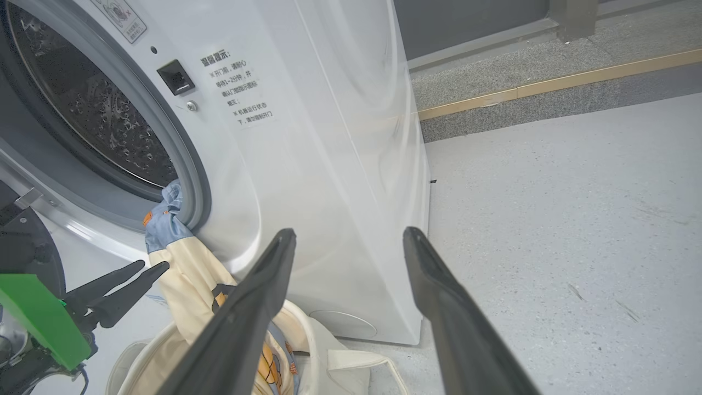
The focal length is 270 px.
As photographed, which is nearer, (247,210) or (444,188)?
(247,210)

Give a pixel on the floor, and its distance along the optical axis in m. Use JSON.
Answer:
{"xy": [548, 219], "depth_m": 0.535}

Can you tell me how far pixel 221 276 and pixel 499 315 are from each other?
438 mm

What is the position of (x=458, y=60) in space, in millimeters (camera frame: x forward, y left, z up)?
(953, -391, 482)

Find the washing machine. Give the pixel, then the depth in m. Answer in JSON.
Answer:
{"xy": [329, 165], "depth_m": 0.209}

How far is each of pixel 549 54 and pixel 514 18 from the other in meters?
0.190

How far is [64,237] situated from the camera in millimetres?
446

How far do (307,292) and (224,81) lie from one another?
28.2cm

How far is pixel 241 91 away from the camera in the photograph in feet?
0.588

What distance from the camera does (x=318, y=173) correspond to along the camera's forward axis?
21.4 centimetres

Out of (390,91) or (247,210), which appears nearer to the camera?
(247,210)

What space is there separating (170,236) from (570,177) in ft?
2.521

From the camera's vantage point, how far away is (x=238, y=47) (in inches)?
6.28

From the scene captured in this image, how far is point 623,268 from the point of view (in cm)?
42.1

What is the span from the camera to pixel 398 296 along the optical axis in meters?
0.334

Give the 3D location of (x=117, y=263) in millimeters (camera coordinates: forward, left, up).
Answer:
(477, 417, -121)

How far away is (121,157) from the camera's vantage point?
45.9 cm

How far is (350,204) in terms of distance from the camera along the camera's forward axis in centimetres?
23.5

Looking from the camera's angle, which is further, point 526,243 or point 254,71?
point 526,243
